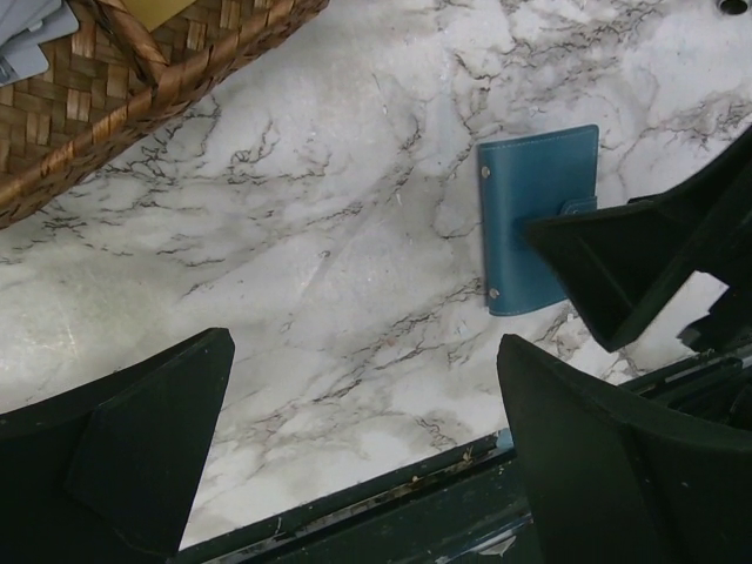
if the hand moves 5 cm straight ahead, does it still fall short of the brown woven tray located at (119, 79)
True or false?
True.

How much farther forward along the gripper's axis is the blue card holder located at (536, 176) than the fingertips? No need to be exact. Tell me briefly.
Around 13 cm to go.

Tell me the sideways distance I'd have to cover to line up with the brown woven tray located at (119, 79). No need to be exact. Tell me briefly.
Something like 10 cm to the left.

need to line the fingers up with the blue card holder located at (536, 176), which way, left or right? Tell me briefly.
The blue card holder located at (536, 176)? right.

